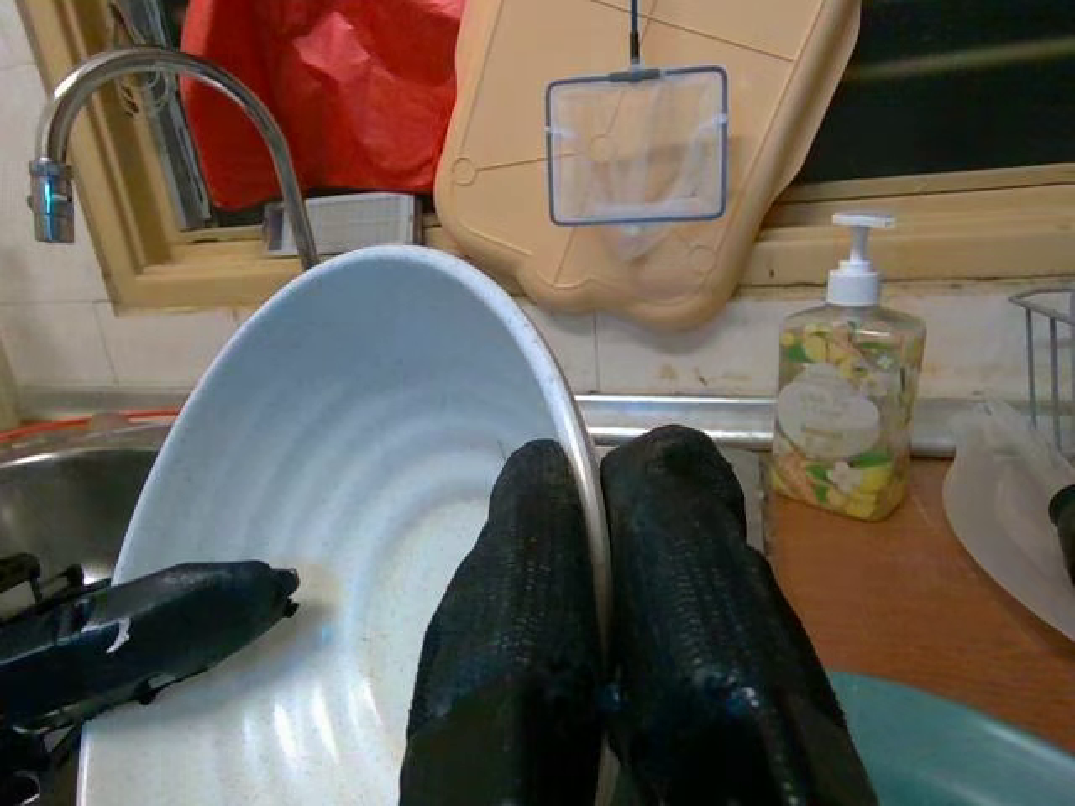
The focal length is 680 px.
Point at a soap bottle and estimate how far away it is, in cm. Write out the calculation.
Location: (849, 351)
Endpoints: (831, 508), (867, 213)
Apparent size = sqrt((867 - 831)^2 + (508 - 213)^2) = 297 px
Real size: about 17.5 cm
Distance = focal length * real size / apparent size = 680 * 17.5 / 297 = 40.1 cm
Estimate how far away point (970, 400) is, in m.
0.482
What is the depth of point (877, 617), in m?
0.332
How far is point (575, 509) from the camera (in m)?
0.077
